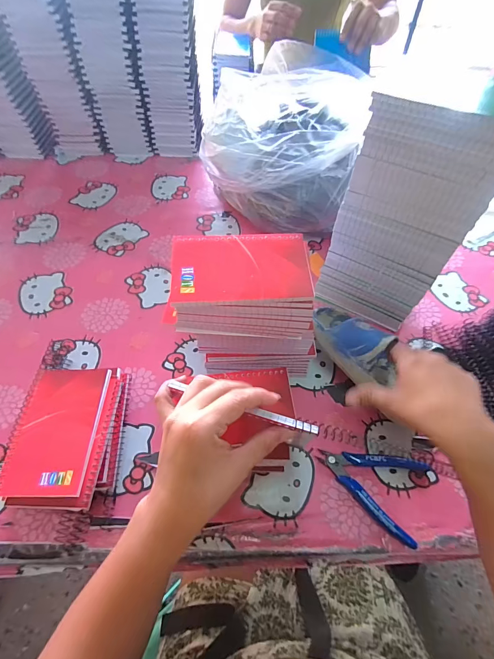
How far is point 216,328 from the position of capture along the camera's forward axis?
1.160ft

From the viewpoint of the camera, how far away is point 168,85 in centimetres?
63.1

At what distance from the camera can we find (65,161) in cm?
72.2

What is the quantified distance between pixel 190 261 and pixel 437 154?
24.4 cm

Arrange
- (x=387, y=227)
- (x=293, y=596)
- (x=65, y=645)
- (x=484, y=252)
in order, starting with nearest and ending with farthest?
(x=65, y=645), (x=387, y=227), (x=293, y=596), (x=484, y=252)

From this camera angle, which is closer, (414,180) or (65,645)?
(65,645)

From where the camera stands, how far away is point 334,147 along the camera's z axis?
0.48m

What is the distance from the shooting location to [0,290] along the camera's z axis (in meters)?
0.53

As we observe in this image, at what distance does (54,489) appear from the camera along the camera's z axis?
0.32 meters

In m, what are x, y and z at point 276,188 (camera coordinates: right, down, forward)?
(0.044, -0.210, 0.510)

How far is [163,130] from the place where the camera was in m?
0.70

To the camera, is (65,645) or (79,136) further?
(79,136)

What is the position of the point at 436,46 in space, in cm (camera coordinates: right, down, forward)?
(82.8, -123.8, 150.1)

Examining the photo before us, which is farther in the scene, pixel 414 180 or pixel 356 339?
pixel 356 339

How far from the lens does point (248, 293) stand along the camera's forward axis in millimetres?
314

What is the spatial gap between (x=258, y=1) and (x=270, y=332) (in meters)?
1.25

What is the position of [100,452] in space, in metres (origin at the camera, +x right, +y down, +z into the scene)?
(-0.149, 0.125, 0.348)

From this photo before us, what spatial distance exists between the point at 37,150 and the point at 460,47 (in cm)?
180.8

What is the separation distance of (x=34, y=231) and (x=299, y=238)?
501 mm

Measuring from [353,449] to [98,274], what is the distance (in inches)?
17.85

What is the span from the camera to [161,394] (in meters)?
0.30

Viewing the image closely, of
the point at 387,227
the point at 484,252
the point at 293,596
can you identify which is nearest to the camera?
the point at 387,227

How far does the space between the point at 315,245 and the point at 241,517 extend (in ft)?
1.42
